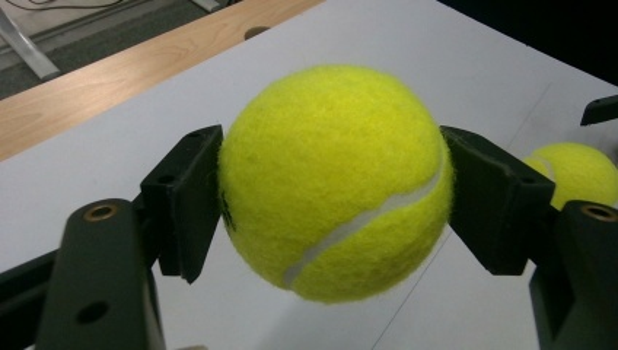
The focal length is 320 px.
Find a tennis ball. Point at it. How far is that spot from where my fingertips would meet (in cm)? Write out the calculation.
Where the fingertips would meet: pixel (322, 161), depth ≈ 10.8 cm
Tennis ball: pixel (335, 171), depth ≈ 5.7 cm
Forward = object depth − fingertip depth = 5.7 − 10.8 = -5.1 cm
Right of the fingertips ≈ 0.0 cm
Down from the fingertips ≈ 0.4 cm
Distance = √(forward² + right² + down²) = √((-5.1)² + 0.0² + 0.4²) = 5.1 cm
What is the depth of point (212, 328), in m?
0.197
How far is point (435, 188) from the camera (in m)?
0.066
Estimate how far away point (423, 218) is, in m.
0.064
